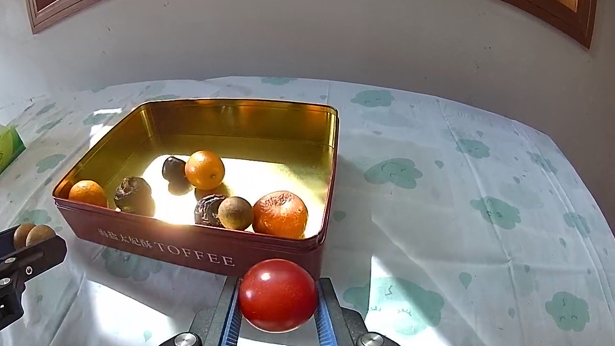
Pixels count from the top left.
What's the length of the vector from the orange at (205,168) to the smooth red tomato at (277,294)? It's about 16.9 cm.
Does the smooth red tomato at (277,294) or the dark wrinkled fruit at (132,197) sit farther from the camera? The dark wrinkled fruit is further away.
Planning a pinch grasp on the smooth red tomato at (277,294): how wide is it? Around 2.9 cm, I'd say.
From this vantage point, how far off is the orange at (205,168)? That's 24.2 cm.
